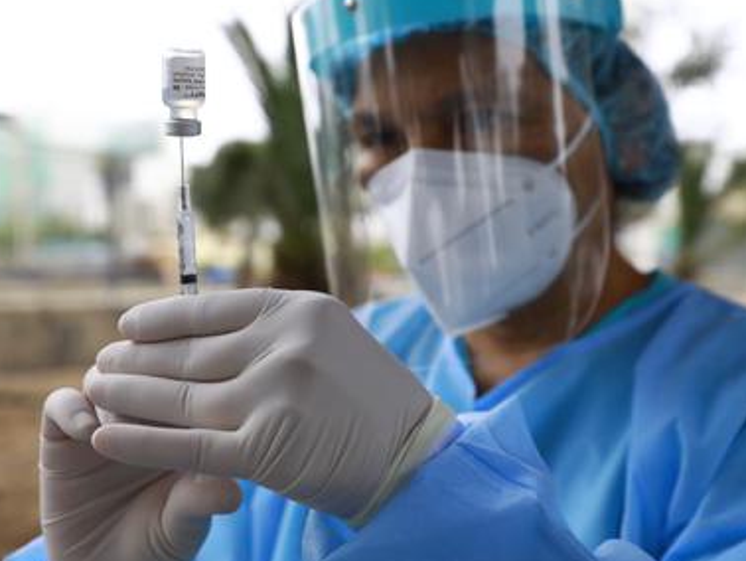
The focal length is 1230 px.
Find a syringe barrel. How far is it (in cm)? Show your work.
Location: (186, 243)
Opposite edges: (182, 186), (190, 293)
Apparent size = sqrt((190 - 182)**2 + (293 - 186)**2) = 107 px
Actual size ~ 4.8 cm
Depth = focal length * actual size / apparent size = 1230 * 4.8 / 107 = 55.2 cm
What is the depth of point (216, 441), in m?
0.52
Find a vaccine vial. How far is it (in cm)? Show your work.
Location: (184, 91)
Opposite edges: (184, 50), (184, 137)
Apparent size = 137 - 50 = 87 px
Actual size ~ 3.7 cm
Depth = focal length * actual size / apparent size = 1230 * 3.7 / 87 = 52.3 cm
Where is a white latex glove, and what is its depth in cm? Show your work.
Location: (267, 400)
Opposite edges: (97, 360), (441, 435)
Apparent size = sqrt((441 - 97)**2 + (435 - 360)**2) = 352 px
Actual size ~ 15.2 cm
Depth = focal length * actual size / apparent size = 1230 * 15.2 / 352 = 53.1 cm
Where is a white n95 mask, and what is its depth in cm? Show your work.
Location: (478, 228)
Opposite edges: (385, 226), (579, 232)
Apparent size = sqrt((579 - 385)**2 + (232 - 226)**2) = 194 px
Actual size ~ 11.9 cm
Depth = focal length * actual size / apparent size = 1230 * 11.9 / 194 = 75.4 cm
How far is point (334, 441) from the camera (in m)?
0.53
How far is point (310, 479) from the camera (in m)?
0.53
